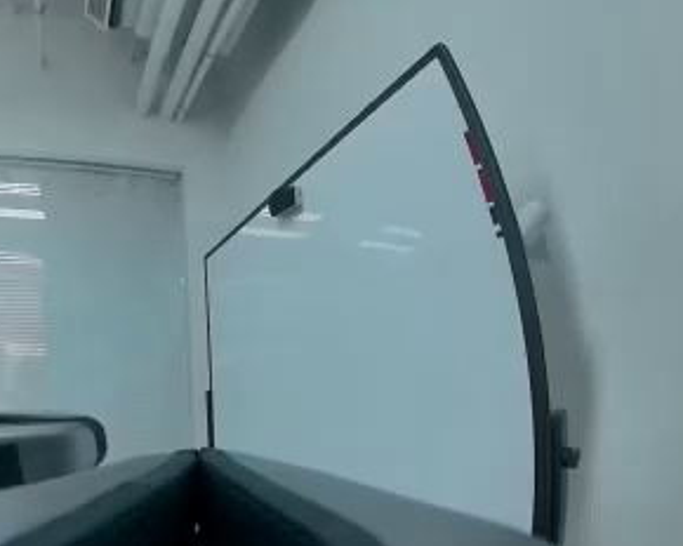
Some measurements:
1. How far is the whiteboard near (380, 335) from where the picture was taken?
0.70 m
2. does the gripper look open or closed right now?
closed, the tips look together
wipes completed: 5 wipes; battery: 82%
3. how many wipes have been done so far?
5 wipes have been completed so far.
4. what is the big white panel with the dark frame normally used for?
writing and drawing on
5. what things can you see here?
whiteboard, eraser-like block, window blinds, ceiling pipes, gripper
